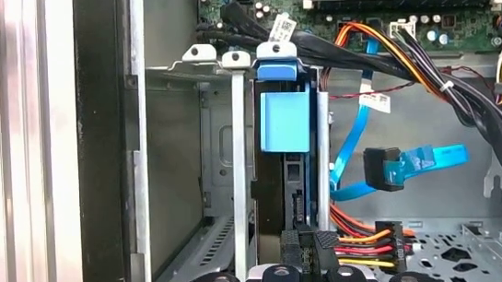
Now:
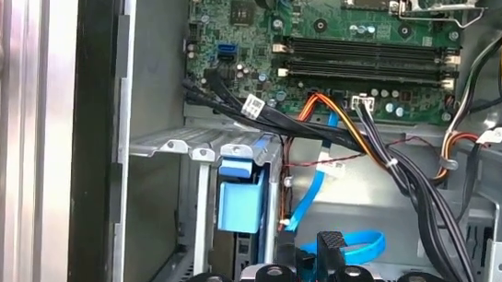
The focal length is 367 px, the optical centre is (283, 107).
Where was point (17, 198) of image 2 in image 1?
[24, 182]
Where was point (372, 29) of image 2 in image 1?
out of view
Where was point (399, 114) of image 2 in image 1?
[443, 42]
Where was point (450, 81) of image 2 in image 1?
[498, 0]
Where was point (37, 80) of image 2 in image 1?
[36, 50]
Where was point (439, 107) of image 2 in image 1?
[487, 31]
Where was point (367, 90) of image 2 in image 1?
[405, 17]
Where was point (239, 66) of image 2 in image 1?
[257, 5]
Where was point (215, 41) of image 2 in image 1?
out of view
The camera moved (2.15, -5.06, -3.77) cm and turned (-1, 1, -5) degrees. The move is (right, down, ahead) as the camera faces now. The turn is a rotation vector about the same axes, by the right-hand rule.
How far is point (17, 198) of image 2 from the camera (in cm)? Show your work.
In image 1: (24, 182)
Lens distortion: small
Without the rotation = (24, 182) rotated by (1, -1, 5) degrees = (10, 153)
Parallax in y = 153 - 198 = -45 px
Pixels from centre = 153 - 107 = 46 px
Depth = (focal length × move down - pixels from centre × move ahead) / parallax = (367 × (-5.06) - 46 × (-3.77)) / (-45) = (-1857.02 - (-173.42)) / (-45) = -1683.6 / (-45) = 37.4 cm
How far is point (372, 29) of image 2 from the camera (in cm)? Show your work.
In image 1: out of view, so can't triangulate
Depth by eye ≈ 31.8 cm
